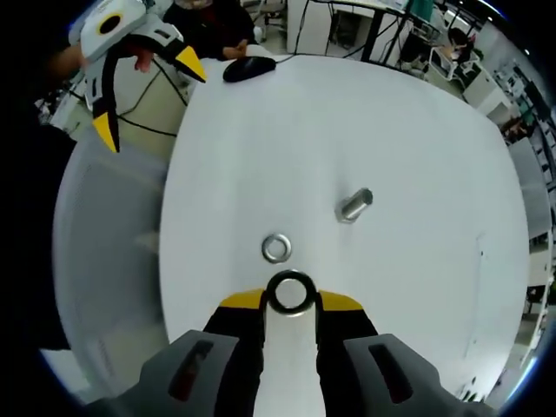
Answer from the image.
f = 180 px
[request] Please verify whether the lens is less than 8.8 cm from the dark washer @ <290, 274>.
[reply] nope
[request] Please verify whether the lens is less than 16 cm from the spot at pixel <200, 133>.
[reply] nope
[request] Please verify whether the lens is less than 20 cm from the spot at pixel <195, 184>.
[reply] nope
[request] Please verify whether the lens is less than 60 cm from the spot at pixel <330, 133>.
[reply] yep
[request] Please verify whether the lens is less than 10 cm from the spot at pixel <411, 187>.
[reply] nope
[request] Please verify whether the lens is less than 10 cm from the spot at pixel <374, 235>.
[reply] nope
